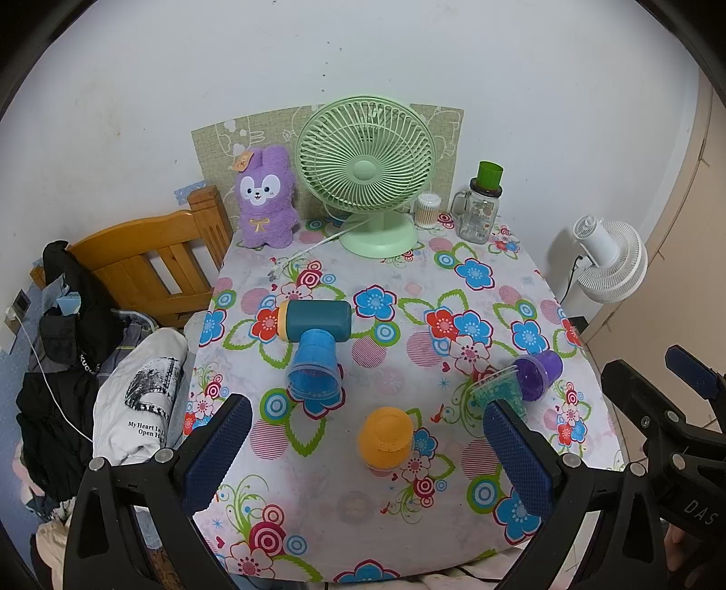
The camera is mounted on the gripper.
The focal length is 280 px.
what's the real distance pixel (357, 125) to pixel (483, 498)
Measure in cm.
53 centimetres
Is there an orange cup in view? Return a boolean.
True
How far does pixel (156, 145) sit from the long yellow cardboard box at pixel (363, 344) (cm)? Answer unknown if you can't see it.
unknown
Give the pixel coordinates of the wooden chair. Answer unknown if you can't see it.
(150, 263)
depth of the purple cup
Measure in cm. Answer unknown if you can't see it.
33 centimetres
